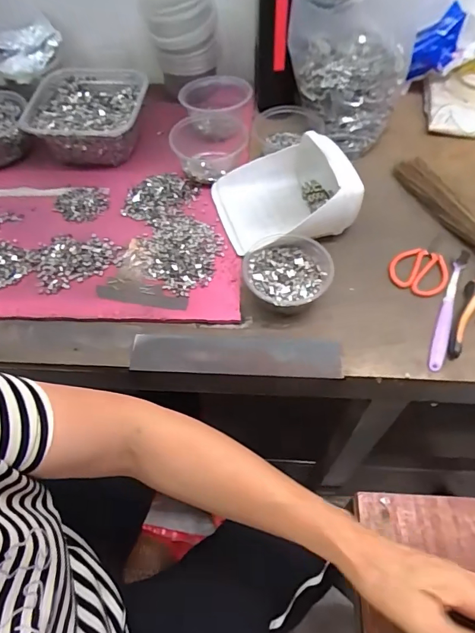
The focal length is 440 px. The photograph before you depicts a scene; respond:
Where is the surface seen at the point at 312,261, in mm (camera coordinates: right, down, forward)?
(93, -69, 552)

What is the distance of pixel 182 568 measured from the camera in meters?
0.56

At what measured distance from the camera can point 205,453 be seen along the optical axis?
364mm

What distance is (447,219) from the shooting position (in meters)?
0.59

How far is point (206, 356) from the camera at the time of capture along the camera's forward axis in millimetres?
516

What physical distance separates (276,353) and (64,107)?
1.715 feet

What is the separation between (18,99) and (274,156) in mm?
426

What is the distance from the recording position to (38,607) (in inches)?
11.33

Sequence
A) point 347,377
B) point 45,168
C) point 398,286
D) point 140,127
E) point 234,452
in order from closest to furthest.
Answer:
point 234,452
point 347,377
point 398,286
point 45,168
point 140,127

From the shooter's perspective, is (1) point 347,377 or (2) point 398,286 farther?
(2) point 398,286

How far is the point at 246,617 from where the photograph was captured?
0.52 meters

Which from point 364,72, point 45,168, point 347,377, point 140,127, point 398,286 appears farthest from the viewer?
point 140,127

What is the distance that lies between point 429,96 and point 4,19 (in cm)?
79.6

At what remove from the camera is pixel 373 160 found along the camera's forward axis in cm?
69.5

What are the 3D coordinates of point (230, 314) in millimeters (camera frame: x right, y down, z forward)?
(-9, -2, 546)

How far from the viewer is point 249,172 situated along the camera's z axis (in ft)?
2.07

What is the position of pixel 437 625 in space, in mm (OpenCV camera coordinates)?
(129, 200, 277)

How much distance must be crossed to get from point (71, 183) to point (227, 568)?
593mm

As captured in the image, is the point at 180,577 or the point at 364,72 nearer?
the point at 180,577

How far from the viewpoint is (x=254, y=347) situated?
523mm

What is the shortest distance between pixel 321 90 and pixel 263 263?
294 mm

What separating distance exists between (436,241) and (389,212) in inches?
3.18

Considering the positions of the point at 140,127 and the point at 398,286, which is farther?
the point at 140,127
